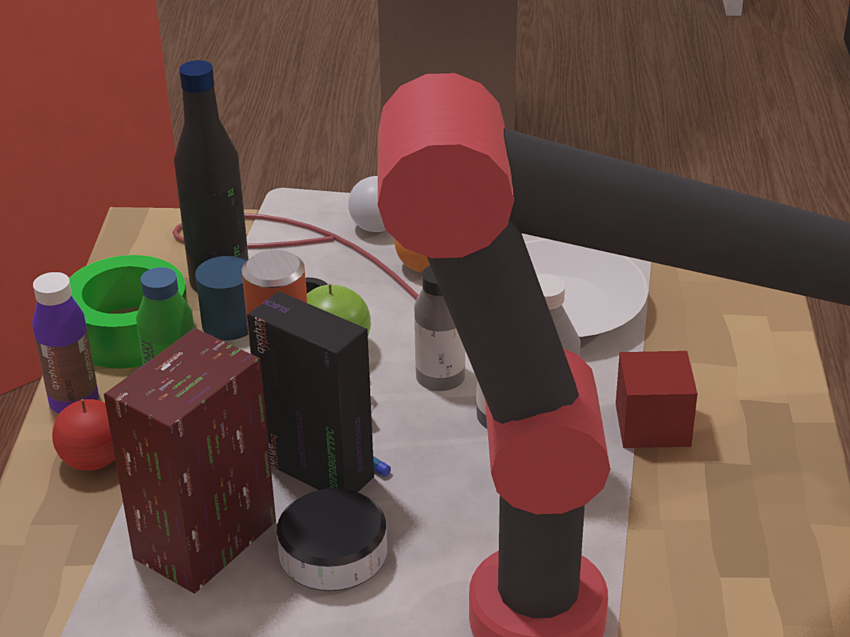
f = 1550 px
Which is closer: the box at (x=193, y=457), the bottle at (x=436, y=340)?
The box, it seems.
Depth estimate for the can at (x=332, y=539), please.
Approximately 1.18 m.
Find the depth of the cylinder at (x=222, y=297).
Depth: 1.42 m.
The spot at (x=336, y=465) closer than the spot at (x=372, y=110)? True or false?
True.
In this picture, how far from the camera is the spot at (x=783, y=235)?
1.06 m, roughly.
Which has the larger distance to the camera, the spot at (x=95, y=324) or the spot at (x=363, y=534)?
I'd go with the spot at (x=95, y=324).
